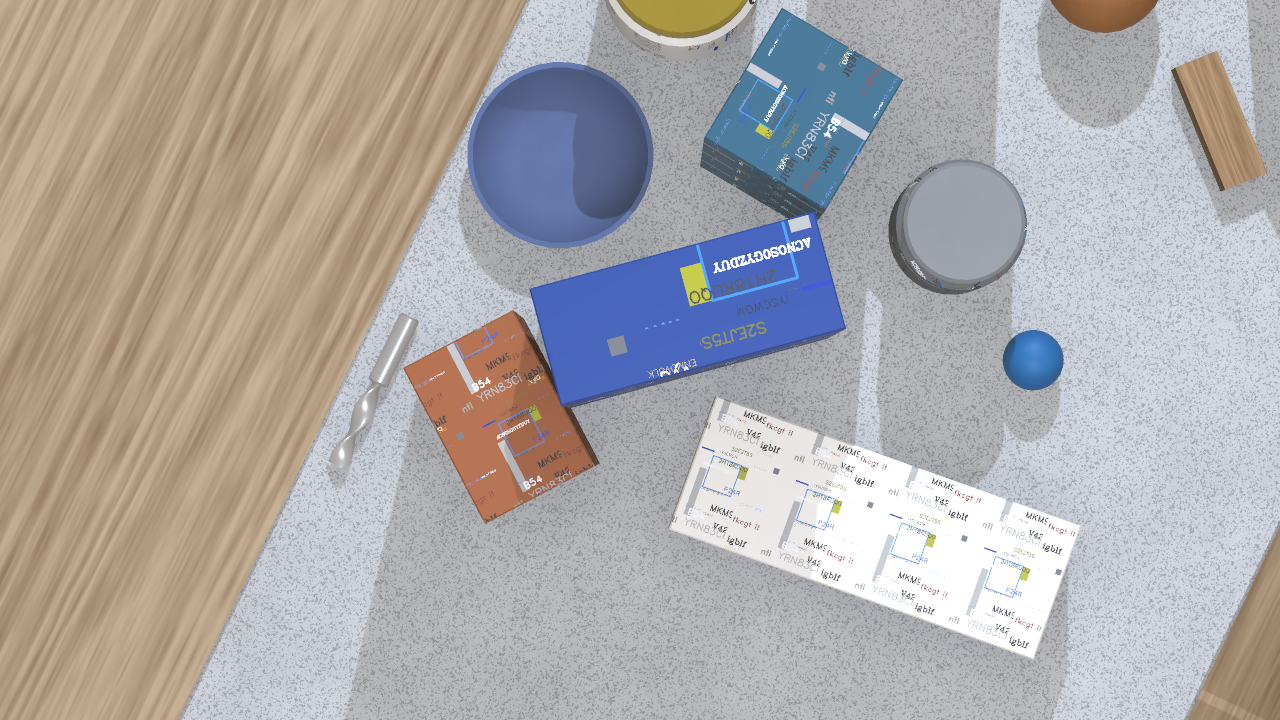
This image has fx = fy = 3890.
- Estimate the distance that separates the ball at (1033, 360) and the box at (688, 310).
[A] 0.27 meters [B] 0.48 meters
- [A] 0.27 meters
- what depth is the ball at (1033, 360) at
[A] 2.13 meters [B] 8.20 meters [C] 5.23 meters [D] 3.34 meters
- [A] 2.13 meters
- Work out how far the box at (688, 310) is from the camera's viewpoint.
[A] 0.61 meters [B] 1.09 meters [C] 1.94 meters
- [C] 1.94 meters
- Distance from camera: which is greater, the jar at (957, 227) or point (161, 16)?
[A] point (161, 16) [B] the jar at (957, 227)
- [A] point (161, 16)
